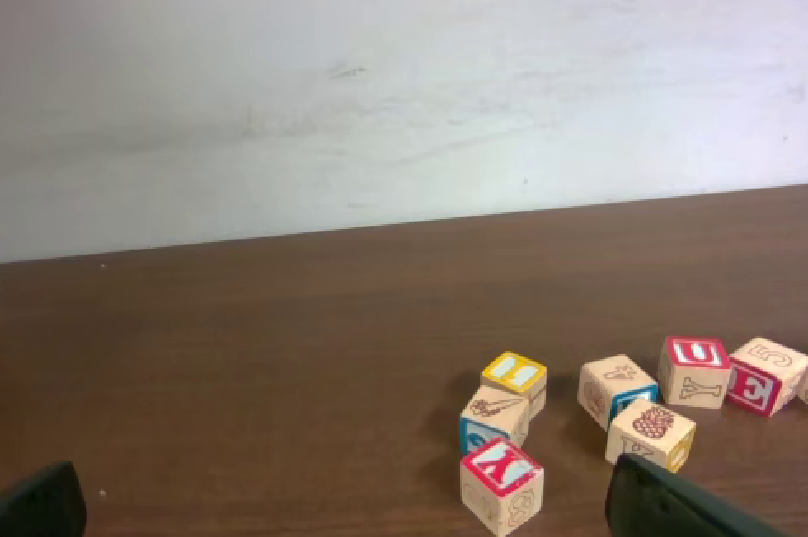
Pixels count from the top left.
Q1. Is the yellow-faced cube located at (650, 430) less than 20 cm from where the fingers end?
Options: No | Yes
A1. No

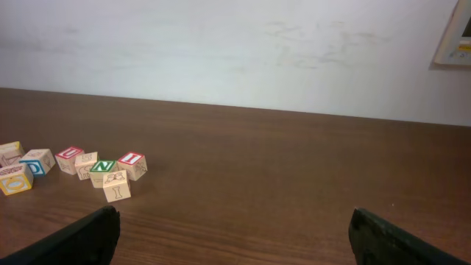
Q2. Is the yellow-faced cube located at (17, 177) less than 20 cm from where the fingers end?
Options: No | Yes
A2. No

